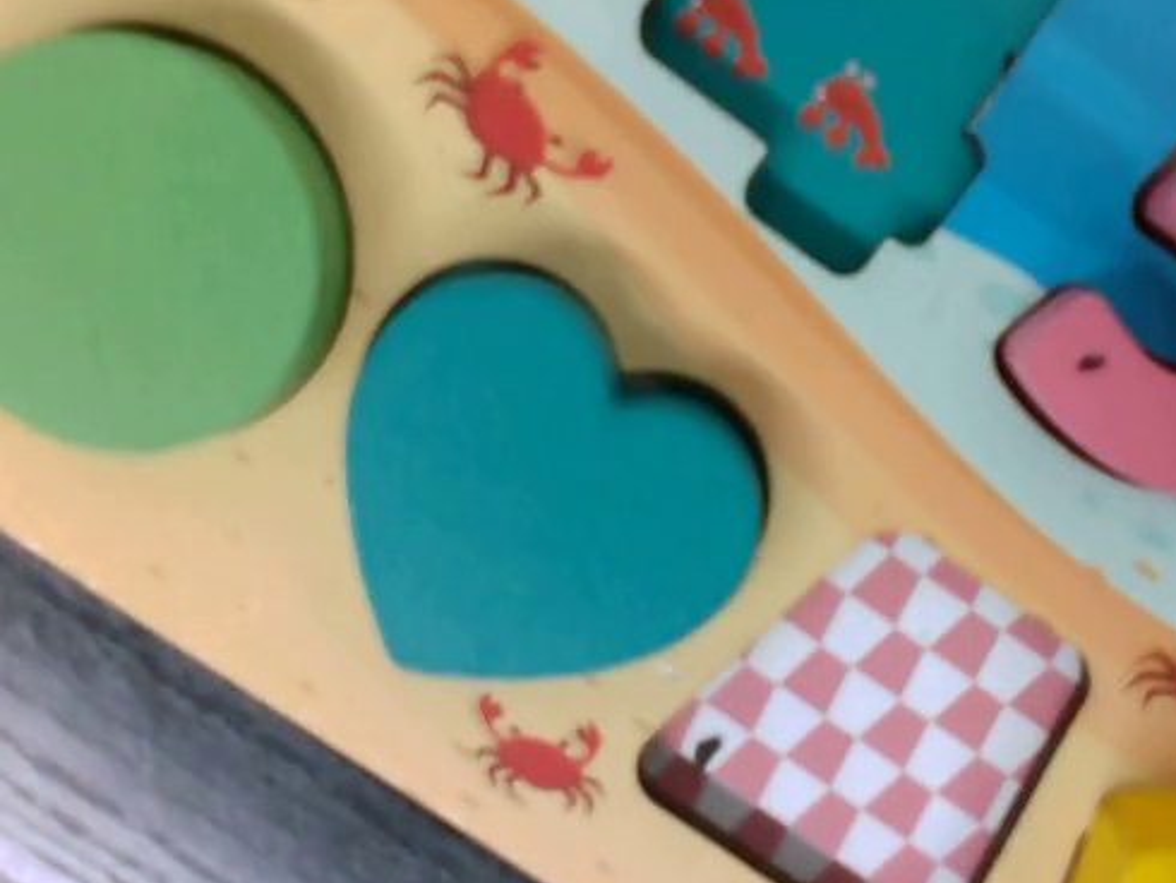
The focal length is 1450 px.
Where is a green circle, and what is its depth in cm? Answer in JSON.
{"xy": [152, 231], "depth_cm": 11.6}
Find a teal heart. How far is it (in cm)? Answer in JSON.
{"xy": [541, 488], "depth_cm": 12.0}
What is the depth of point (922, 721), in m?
0.13
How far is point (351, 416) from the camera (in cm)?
11.9
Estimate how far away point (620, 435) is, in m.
0.12
